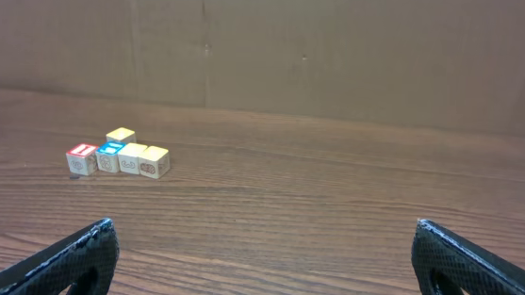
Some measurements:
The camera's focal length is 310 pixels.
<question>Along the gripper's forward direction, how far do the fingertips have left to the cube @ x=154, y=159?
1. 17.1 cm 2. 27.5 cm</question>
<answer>2</answer>
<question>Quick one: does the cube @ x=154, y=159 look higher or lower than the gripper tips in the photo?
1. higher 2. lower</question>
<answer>1</answer>
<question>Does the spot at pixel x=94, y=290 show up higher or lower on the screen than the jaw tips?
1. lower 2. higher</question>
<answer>1</answer>
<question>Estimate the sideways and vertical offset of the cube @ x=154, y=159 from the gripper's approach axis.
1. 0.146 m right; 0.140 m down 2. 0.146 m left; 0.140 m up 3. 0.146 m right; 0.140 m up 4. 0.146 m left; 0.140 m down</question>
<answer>4</answer>
